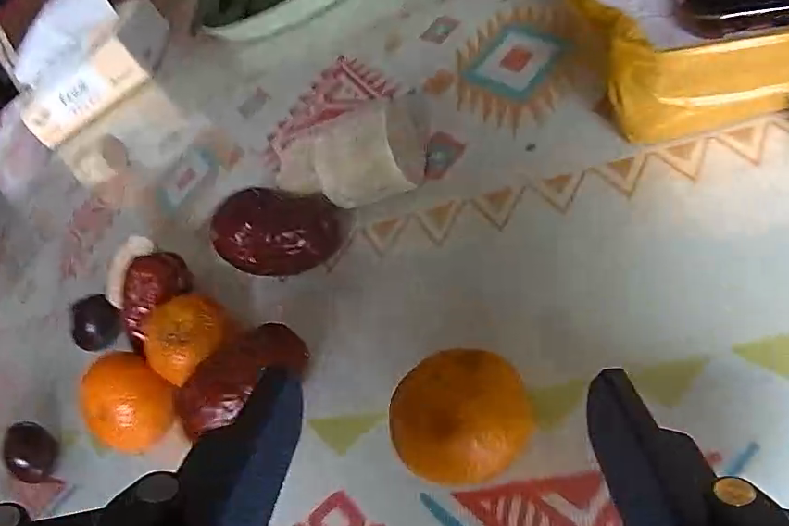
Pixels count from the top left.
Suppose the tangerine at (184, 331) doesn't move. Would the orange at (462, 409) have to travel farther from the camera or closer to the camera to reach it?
Farther.
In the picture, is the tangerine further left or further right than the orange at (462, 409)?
Left.
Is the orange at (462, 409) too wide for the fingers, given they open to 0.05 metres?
No.
